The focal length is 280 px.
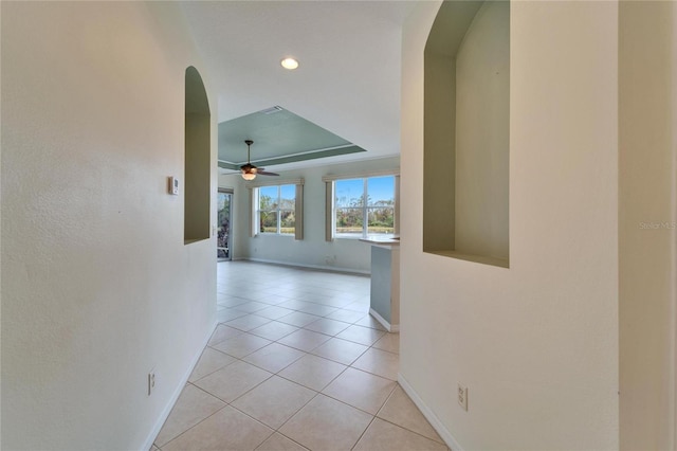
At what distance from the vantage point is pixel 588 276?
0.75 metres

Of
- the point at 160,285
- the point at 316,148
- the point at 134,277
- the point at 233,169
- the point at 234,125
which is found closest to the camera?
the point at 134,277

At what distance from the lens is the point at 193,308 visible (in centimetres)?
220

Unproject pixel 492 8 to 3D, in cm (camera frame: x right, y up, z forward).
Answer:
(84, 118, 152)

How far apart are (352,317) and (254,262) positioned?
5.38 metres

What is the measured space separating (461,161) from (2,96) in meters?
1.87

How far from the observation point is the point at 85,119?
0.91 m

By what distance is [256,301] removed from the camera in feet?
13.7

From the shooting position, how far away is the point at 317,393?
189 cm

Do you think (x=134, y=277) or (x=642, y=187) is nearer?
(x=642, y=187)

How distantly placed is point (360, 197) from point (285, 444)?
5608mm

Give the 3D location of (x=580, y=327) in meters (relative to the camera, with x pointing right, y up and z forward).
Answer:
(0.68, -0.29, 0.78)

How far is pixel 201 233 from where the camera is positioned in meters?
2.64

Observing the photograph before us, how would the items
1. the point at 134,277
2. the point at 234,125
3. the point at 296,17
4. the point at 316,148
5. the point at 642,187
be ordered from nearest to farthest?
the point at 642,187 → the point at 134,277 → the point at 296,17 → the point at 234,125 → the point at 316,148

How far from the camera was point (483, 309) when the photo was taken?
46.3 inches

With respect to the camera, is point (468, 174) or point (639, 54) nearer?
point (639, 54)

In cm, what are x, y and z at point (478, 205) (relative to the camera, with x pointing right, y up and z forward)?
(79, 11, 157)

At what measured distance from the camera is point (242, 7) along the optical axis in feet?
5.93

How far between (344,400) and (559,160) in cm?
177

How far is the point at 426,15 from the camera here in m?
1.66

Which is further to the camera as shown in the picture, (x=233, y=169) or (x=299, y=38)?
(x=233, y=169)

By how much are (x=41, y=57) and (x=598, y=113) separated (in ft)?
4.84

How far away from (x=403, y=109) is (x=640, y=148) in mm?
1487
